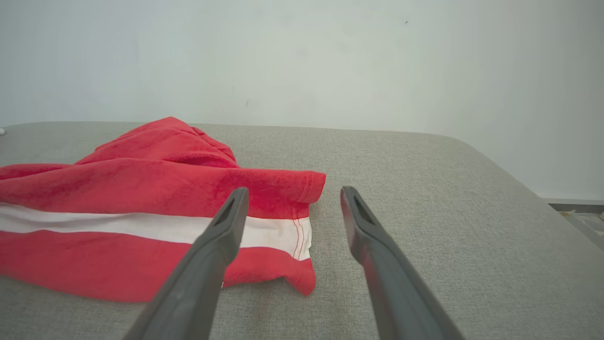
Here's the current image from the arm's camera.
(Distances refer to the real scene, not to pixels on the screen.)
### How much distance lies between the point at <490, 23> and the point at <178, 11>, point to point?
28.8 inches

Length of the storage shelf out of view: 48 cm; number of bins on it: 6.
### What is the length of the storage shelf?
48 cm

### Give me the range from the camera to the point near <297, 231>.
8.4 inches

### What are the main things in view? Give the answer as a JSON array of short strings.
["red and white cloth", "grey surface", "pale wall", "two gripper fingers"]

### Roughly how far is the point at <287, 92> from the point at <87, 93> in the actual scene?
22.1 inches

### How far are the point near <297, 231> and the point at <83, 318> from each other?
6.9 inches

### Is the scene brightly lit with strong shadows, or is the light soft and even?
Soft and even

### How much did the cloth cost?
I can't tell the cloth's price from a photo.

